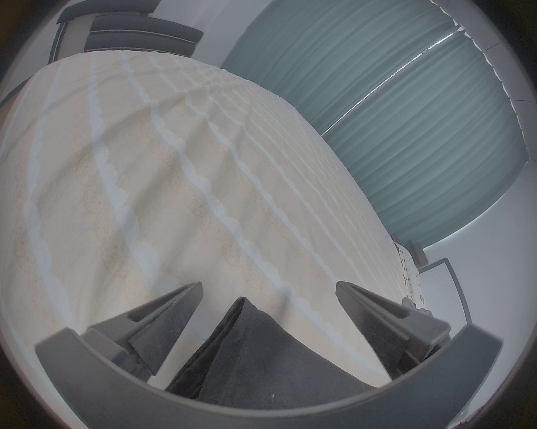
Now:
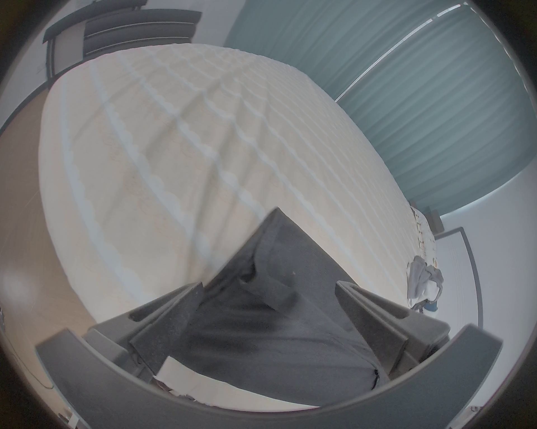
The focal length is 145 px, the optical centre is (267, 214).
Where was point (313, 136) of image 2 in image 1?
[298, 175]
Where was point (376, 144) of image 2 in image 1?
[360, 179]
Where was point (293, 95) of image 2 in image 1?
[279, 124]
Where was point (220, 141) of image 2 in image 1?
[146, 184]
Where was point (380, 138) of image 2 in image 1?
[364, 174]
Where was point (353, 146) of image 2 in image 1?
[341, 184]
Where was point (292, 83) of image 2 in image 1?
[279, 112]
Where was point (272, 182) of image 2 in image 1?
[226, 259]
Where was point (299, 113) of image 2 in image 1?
[283, 145]
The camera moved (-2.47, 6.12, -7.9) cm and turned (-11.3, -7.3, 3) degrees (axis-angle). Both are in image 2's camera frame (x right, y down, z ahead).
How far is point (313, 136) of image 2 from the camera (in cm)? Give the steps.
Match in image 1: (298, 175)
Lens distortion: too large to triangulate
Depth by eye: about 34.1 cm
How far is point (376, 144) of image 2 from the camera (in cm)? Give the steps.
Match in image 1: (360, 179)
Lens distortion: too large to triangulate
Depth by eye: about 112.7 cm
